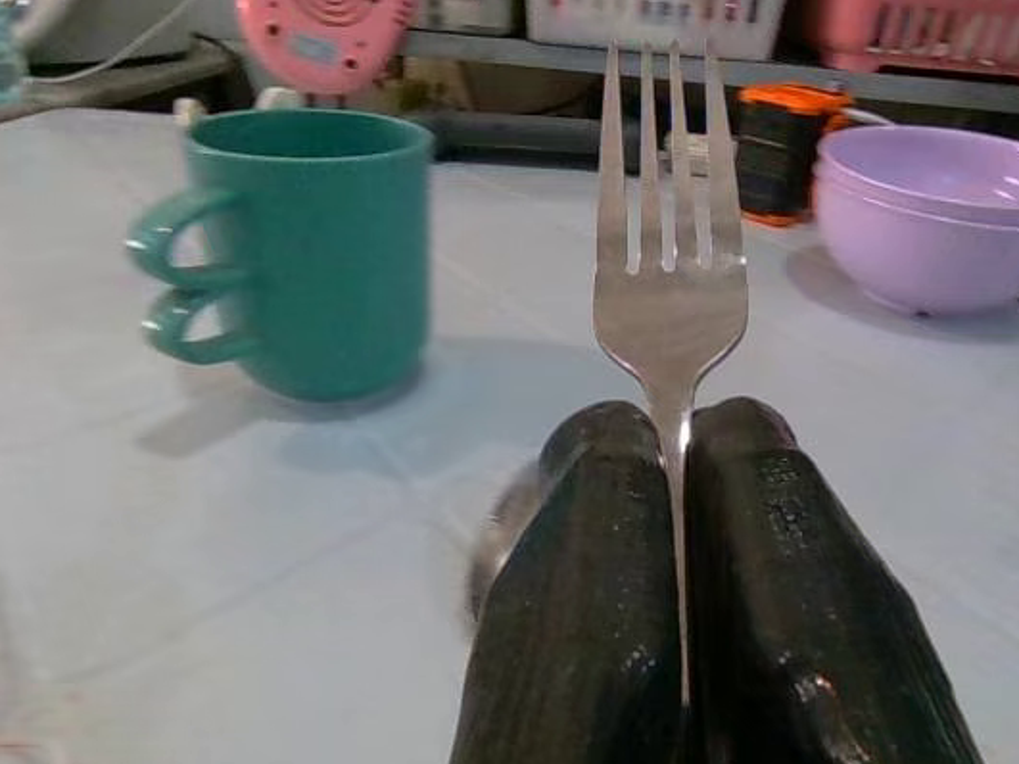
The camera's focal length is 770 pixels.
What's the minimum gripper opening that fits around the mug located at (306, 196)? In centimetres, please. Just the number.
8.9

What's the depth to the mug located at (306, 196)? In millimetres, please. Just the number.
232

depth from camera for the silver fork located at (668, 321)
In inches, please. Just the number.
4.5

